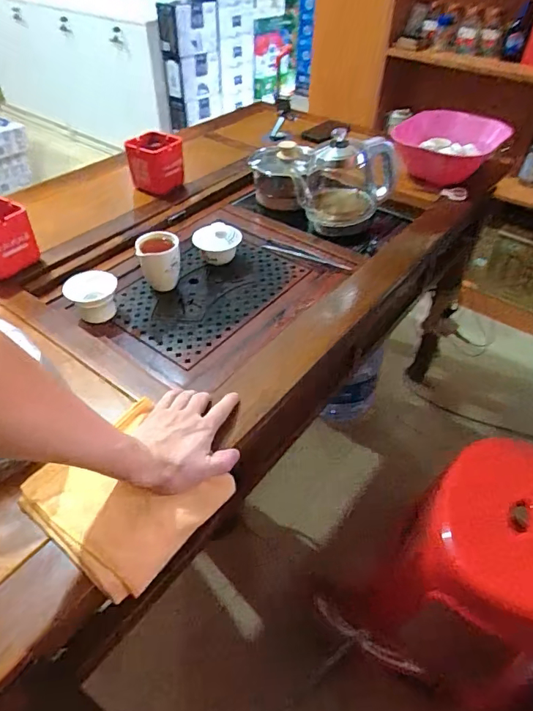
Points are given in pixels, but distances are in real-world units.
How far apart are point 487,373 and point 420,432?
0.379 meters

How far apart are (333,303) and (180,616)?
0.872m

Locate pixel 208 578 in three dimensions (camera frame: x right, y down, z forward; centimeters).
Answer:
(-15.0, 57.6, 119.2)

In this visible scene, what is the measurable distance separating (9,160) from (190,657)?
2.443 metres

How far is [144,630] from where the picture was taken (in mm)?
1095

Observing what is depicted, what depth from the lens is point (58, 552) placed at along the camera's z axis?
44.6cm

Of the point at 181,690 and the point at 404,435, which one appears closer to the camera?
the point at 181,690

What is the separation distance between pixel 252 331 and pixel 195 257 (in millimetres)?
232

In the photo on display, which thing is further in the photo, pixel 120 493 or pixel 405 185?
pixel 405 185

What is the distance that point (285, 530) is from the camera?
1.304 m

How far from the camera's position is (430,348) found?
1.720m

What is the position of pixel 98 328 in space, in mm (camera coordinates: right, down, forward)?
(-268, -43, 735)

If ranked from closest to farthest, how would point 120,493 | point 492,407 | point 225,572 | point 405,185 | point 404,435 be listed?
point 120,493, point 405,185, point 225,572, point 404,435, point 492,407

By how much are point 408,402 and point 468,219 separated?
742mm

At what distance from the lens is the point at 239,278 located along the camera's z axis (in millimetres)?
838

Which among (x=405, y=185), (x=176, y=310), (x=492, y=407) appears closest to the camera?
(x=176, y=310)

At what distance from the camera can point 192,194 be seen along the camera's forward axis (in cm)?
103.7

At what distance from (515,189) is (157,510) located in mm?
1885

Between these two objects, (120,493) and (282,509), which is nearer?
(120,493)

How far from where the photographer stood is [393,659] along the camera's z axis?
882mm

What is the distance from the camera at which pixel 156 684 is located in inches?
41.22

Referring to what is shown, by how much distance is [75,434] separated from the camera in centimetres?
36.4

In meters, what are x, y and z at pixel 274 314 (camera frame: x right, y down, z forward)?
(0.013, -0.067, 0.766)
